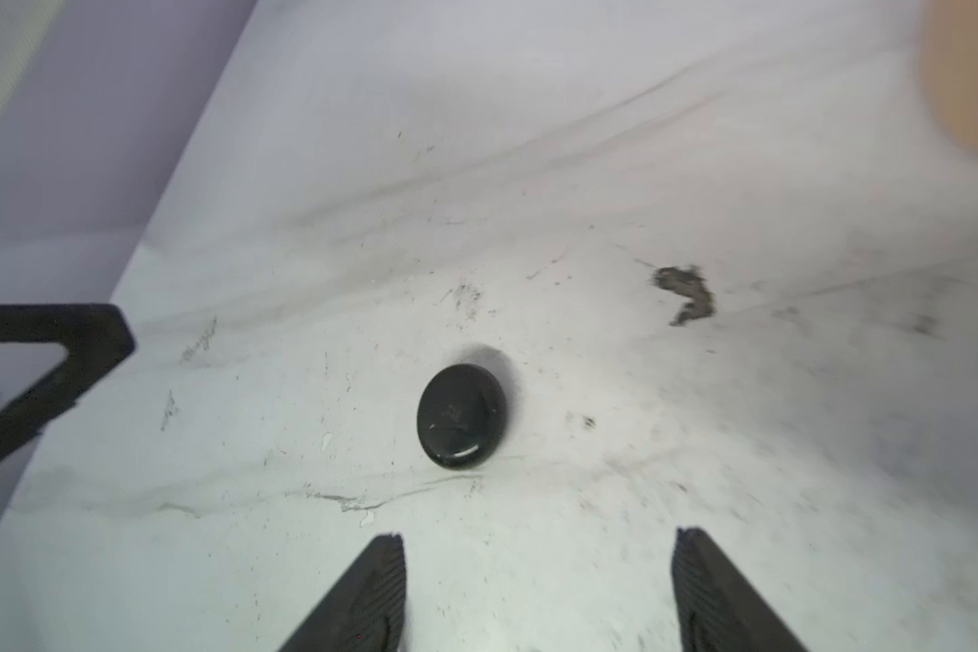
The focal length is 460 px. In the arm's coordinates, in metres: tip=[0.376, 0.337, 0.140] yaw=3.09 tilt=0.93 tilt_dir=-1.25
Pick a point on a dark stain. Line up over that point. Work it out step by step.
Dark stain: at (687, 291)
Going straight down, the gripper lands at: (651, 519)
Gap right in the image ≈ 0.025 m
Gap up in the image ≈ 0.092 m
Image right, in the arm's axes = (cos(yaw), sin(yaw)) = (cos(3.09), sin(3.09)) = (-0.999, 0.052)
Image up, in the arm's axes = (-sin(yaw), cos(yaw)) = (-0.052, -0.999)
Move = gap right × image right + gap up × image up = 0.025 × (-0.999, 0.052) + 0.092 × (-0.052, -0.999) = (-0.030, -0.091) m
Target = tip + move = (0.376, 0.337) + (-0.030, -0.091) = (0.346, 0.246) m
Distance to move = √((-0.030)² + (-0.091)²) = 0.096 m
Already lined up (within 0.02 m)? 0.096 ≥ 0.02, so no
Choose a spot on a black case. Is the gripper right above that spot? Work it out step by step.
Black case: at (462, 415)
Going straight down, the gripper lands at: (651, 519)
Gap right in the image ≈ -0.084 m
Gap up in the image ≈ 0.043 m
Image right, in the arm's axes = (cos(yaw), sin(yaw)) = (cos(3.09), sin(3.09)) = (-0.999, 0.052)
Image up, in the arm's axes = (-sin(yaw), cos(yaw)) = (-0.052, -0.999)
Move = gap right × image right + gap up × image up = -0.084 × (-0.999, 0.052) + 0.043 × (-0.052, -0.999) = (0.082, -0.047) m
Target = tip + move = (0.376, 0.337) + (0.082, -0.047) = (0.458, 0.290) m
Distance to move = √(0.082² + (-0.047)²) = 0.095 m
Lined up (within 0.02 m)? 0.095 ≥ 0.02, so no
